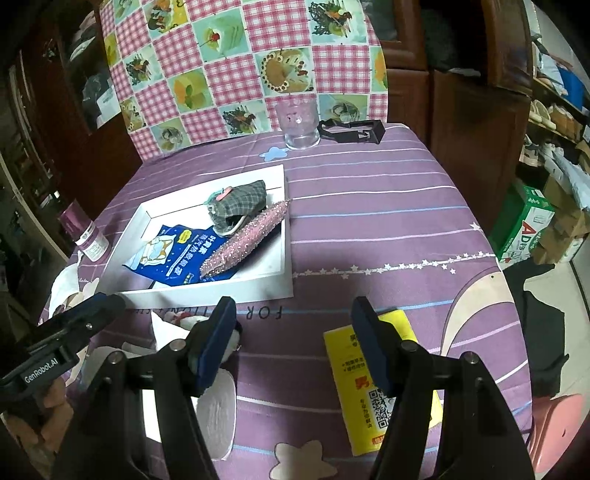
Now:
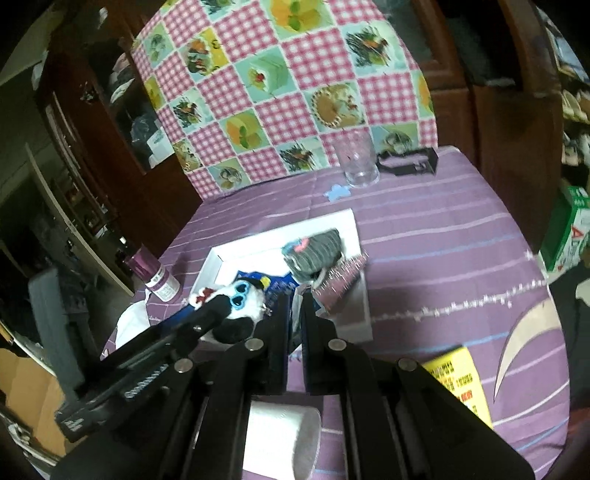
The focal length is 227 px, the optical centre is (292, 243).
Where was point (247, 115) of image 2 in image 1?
[195, 74]
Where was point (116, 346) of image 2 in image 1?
[49, 315]
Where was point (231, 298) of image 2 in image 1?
moved
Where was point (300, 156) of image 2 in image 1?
[242, 118]
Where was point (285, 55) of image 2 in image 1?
[243, 17]
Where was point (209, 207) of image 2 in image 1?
[148, 169]
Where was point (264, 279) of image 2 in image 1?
[185, 232]
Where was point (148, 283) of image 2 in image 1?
[77, 241]
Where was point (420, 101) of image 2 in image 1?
[374, 75]
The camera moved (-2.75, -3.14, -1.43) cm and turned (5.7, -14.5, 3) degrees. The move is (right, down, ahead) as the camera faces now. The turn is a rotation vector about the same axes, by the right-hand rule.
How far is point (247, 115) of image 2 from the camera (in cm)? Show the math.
Match in image 1: (195, 74)
Lens distortion: too large to triangulate
Estimated depth ≈ 49.3 cm
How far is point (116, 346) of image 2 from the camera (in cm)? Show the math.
Match in image 1: (49, 315)
Lens distortion: too large to triangulate
Estimated depth ≈ 35.7 cm
